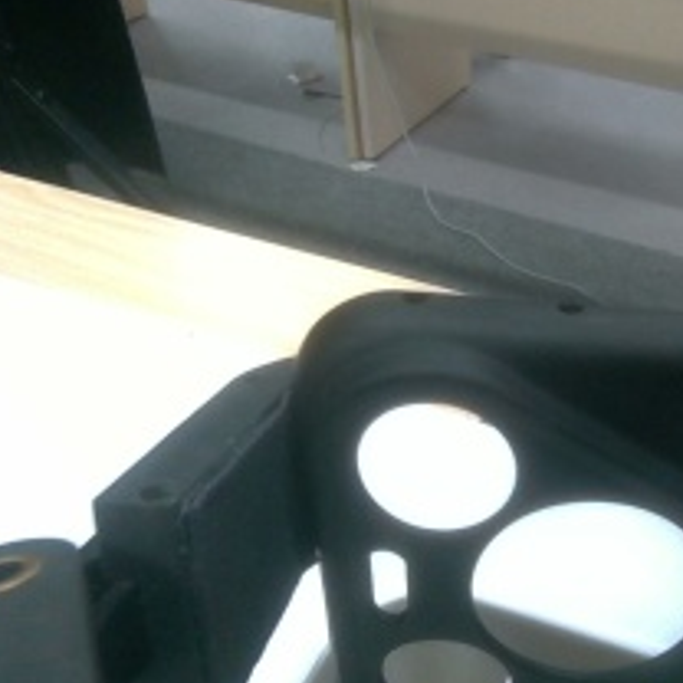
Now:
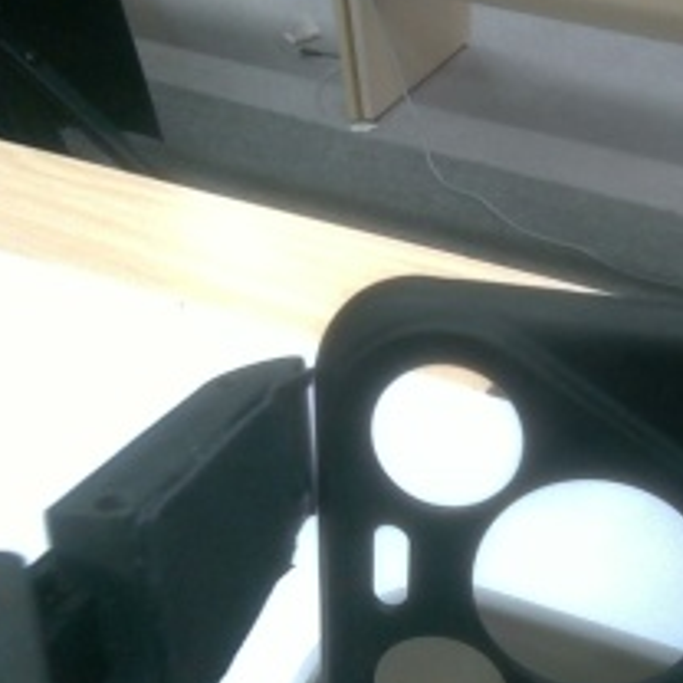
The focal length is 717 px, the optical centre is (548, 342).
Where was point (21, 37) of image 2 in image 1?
[33, 76]
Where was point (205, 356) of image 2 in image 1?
[212, 382]
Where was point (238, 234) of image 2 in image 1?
[244, 268]
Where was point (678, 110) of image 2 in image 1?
[671, 153]
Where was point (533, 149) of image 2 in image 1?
[529, 189]
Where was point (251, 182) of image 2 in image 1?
[251, 217]
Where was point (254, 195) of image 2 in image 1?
[254, 230]
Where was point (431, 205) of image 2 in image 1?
[428, 242]
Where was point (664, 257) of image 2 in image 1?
[657, 296]
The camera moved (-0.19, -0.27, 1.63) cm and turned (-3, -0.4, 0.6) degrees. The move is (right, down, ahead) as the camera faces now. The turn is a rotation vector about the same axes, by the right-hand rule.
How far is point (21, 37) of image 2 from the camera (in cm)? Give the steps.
In image 1: (33, 76)
Lens distortion: small
Corrected for the turn = (33, 76) rotated by (3, 0.4, -0.6) degrees = (27, 39)
Shift in x = 27 − 21 = 6 px, too small to triangulate
Depth by eye ≈ 124.1 cm
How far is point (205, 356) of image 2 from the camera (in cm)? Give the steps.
In image 1: (212, 382)
Lens distortion: small
Corrected for the turn = (212, 382) rotated by (3, 0.4, -0.6) degrees = (219, 348)
Shift in x = 219 − 205 = 14 px
Pixels from centre = 219 − 548 = -329 px
Depth = (focal length × move right − pixels from centre × move ahead) ÷ shift = (717 × (-0.19) − (-329) × 1.63) ÷ 14 = (-136.23 − (-536.27)) ÷ 14 = 400.04 ÷ 14 = 28.6 cm
